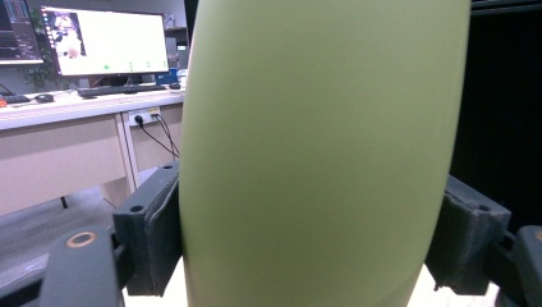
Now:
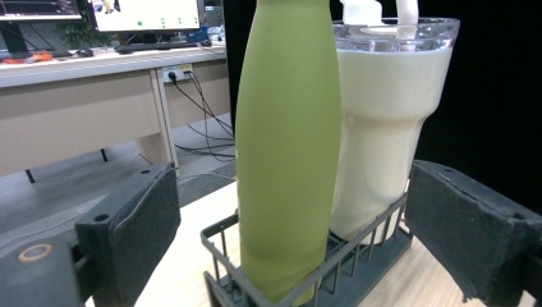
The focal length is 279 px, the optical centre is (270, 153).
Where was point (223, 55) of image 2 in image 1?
hidden
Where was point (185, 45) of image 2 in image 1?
[153, 88]
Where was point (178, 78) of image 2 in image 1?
[145, 121]
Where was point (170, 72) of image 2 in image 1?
[137, 115]
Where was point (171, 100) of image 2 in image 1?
[138, 143]
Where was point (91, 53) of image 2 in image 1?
[51, 98]
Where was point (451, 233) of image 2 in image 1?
on the gripper
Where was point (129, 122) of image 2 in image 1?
[91, 168]
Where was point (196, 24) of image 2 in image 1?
[165, 68]
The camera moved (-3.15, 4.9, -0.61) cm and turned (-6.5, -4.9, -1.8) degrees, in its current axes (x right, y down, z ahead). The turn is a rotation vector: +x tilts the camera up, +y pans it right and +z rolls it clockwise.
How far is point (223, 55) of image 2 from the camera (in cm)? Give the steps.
Match in image 1: hidden, so can't triangulate
Depth ≈ 161.6 cm
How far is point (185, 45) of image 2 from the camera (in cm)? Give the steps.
Match in image 1: (153, 88)
Lens distortion: small
Without the rotation = (153, 88) rotated by (6.5, 4.9, 1.8) degrees = (179, 53)
Shift in y = 53 - 45 = 8 px, too small to triangulate
Depth ≈ 162.7 cm
